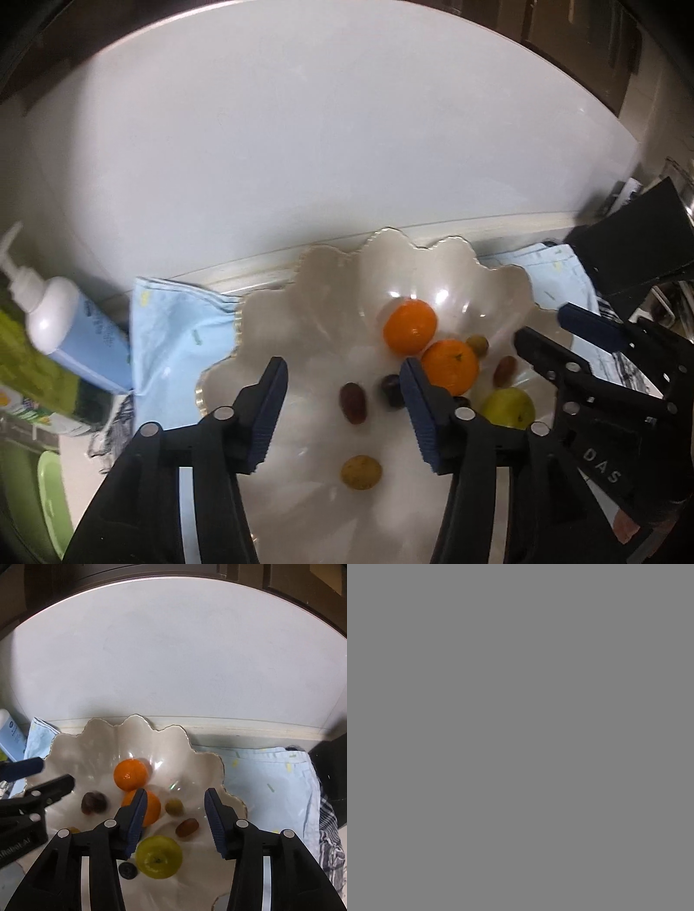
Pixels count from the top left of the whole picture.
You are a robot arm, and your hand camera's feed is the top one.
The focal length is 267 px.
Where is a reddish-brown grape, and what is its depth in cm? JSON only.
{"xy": [353, 402], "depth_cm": 18.1}
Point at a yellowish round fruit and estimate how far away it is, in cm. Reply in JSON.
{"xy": [361, 471], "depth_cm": 14.6}
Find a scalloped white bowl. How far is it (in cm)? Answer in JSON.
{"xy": [269, 312], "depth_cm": 17.9}
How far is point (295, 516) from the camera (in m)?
0.125
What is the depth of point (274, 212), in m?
0.179
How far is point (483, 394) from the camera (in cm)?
19.1
